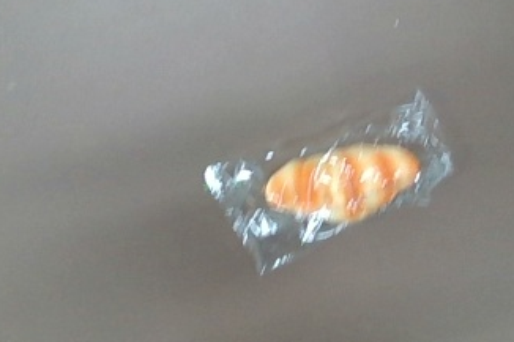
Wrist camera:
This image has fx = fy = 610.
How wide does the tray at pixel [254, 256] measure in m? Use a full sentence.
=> I'd need a view that shows the tray, and this one doesn't.
